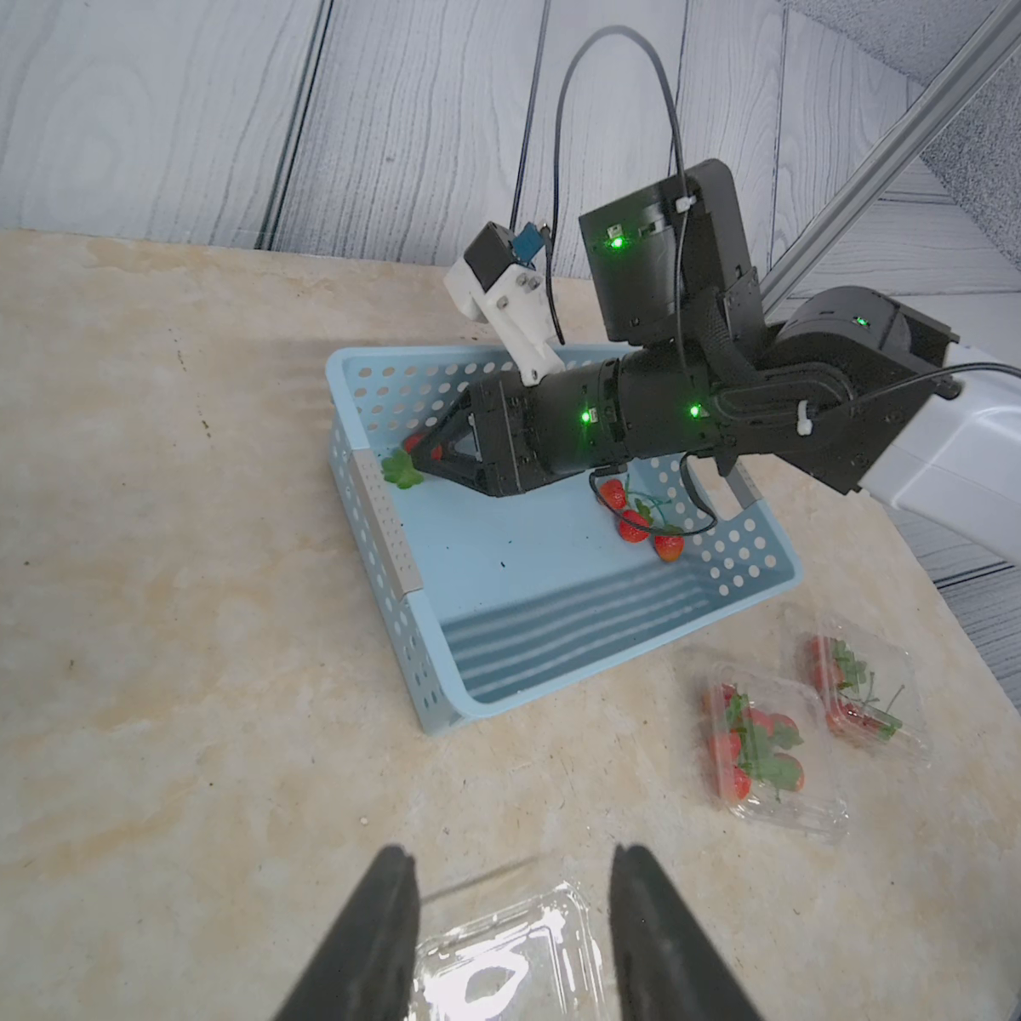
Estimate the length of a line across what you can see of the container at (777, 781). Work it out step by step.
Real size ≈ 10.2 cm
Edges: (756, 820), (794, 682)
Apparent size = √((794 − 756)² + (820 − 682)²) = 143 px
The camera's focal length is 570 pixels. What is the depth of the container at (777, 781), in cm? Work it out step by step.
Depth = focal length × real size ÷ apparent size = 570 × 10.2 ÷ 143 = 40.7 cm
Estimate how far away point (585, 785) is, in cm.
35.4
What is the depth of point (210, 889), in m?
0.257
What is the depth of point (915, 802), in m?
0.472
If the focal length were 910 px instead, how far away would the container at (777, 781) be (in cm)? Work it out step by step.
Depth = focal length × real size ÷ apparent size = 910 × 10.2 ÷ 143 = 64.9 cm
